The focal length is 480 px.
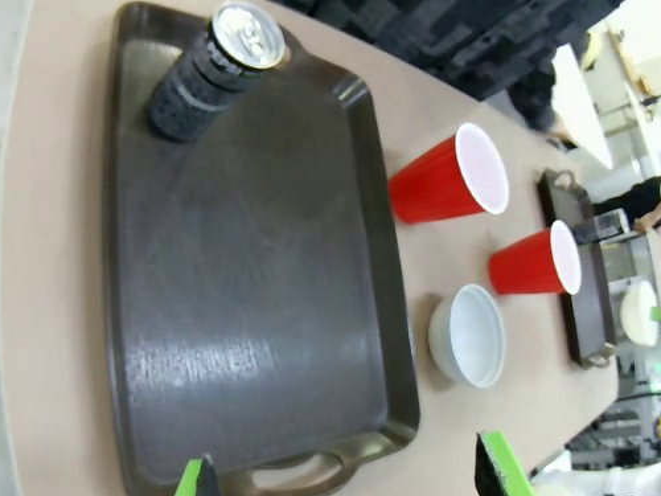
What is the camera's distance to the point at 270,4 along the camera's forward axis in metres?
0.492

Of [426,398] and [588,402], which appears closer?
[426,398]

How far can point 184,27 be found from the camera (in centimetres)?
38.3

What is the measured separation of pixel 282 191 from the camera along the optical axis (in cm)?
43.0

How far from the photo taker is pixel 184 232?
355 mm

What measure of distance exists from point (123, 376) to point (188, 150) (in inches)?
7.26

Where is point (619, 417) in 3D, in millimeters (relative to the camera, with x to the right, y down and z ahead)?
(1666, 939, 2282)

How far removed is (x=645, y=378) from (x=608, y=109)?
2.477 m

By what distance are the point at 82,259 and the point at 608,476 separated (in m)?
1.091

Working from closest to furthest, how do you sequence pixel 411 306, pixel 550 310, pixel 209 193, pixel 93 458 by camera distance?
pixel 93 458, pixel 209 193, pixel 411 306, pixel 550 310

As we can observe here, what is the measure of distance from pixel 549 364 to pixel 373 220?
0.438 meters

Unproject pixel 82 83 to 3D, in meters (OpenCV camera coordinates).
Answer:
(-0.188, -0.128, 0.319)

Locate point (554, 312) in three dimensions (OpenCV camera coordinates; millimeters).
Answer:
(384, 106, 755)

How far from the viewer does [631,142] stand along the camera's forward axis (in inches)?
131.72

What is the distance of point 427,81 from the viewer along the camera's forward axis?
65.2cm

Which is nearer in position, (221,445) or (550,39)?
(221,445)

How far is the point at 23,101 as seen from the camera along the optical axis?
0.280 meters

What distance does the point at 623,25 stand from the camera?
11.758 ft

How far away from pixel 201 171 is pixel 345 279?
0.552ft

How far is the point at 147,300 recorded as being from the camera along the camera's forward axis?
1.055 feet

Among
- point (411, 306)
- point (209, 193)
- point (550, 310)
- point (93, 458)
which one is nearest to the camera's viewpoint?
point (93, 458)

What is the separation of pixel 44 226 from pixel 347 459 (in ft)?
0.998

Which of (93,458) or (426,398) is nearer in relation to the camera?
(93,458)
